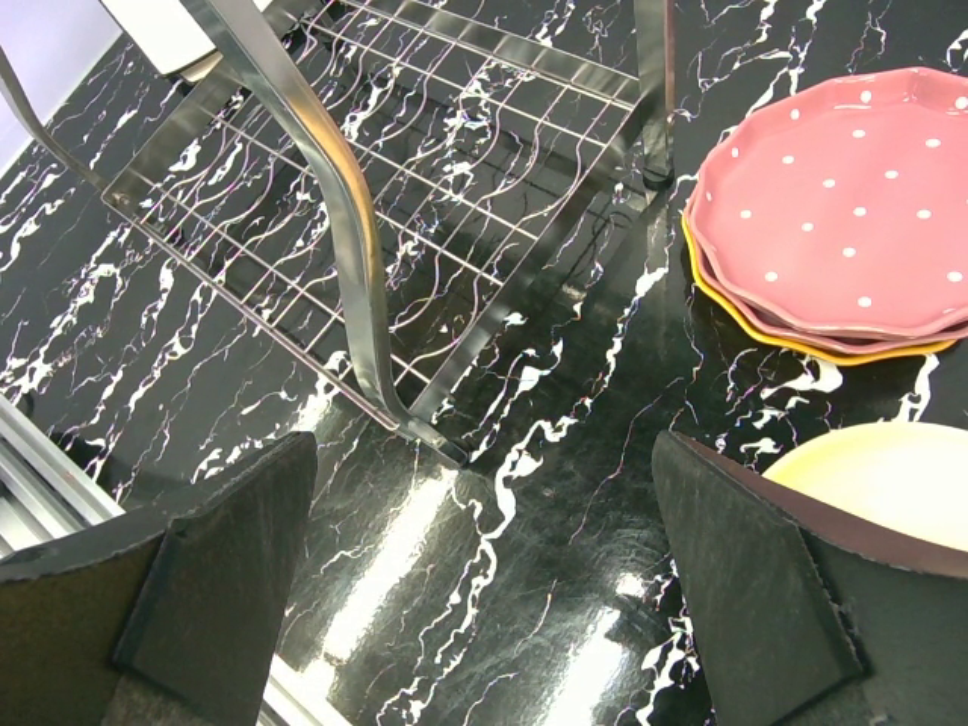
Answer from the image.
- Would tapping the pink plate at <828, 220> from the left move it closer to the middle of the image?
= no
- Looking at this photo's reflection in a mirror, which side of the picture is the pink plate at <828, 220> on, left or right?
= left
